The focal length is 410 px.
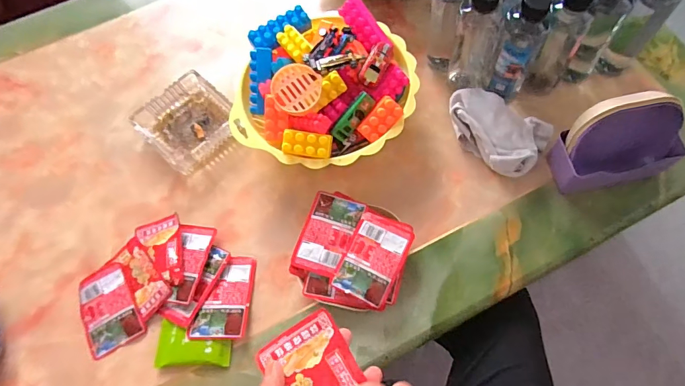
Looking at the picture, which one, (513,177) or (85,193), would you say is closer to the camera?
(513,177)

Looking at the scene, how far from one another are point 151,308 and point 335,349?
11.23 inches

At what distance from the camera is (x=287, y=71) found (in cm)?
52.0

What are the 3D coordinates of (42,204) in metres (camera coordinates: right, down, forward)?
(-0.422, 0.015, 0.631)

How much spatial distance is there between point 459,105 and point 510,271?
228 mm

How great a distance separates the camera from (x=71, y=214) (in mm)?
621

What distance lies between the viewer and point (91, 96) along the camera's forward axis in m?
0.688

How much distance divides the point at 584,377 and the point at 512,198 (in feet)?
1.932

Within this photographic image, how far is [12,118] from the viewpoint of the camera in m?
0.697

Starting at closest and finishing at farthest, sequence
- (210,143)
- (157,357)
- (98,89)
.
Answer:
(157,357) → (210,143) → (98,89)

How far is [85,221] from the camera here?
615mm

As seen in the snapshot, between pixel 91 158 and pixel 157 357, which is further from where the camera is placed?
pixel 91 158

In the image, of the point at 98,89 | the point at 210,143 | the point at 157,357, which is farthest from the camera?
the point at 98,89

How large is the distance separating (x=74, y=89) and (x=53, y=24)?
6.92 inches

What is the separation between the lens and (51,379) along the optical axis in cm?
53.5

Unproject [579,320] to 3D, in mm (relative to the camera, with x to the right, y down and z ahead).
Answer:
(542, 289, 917)

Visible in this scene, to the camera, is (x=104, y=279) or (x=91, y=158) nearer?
(x=104, y=279)

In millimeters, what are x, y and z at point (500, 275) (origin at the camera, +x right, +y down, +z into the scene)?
(198, 101, 506)

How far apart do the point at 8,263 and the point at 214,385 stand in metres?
0.334

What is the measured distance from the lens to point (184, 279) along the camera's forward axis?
0.542 m

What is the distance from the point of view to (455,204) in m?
0.545

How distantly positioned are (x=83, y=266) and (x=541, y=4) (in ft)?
2.158

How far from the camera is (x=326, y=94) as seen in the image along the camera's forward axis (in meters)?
0.526
